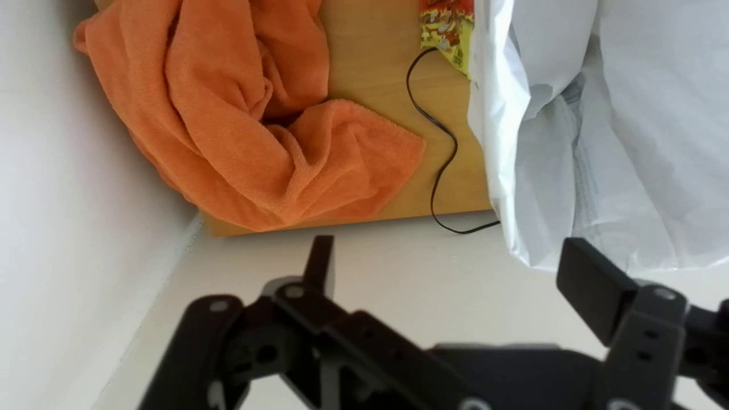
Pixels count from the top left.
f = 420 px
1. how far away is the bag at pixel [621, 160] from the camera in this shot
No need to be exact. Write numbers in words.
Three hundred twenty-six millimetres.
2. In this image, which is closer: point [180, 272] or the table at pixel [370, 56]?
The table at pixel [370, 56].
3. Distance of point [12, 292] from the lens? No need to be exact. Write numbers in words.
Four hundred eleven millimetres.
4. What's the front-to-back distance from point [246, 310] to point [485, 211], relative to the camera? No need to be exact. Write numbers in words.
Five hundred thirty-one millimetres.
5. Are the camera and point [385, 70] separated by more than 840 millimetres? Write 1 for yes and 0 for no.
0
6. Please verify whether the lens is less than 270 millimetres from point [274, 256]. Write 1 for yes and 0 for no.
0
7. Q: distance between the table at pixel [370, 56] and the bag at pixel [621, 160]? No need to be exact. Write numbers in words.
Two hundred ninety-four millimetres.
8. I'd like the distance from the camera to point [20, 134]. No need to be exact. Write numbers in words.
Four hundred twenty-nine millimetres.
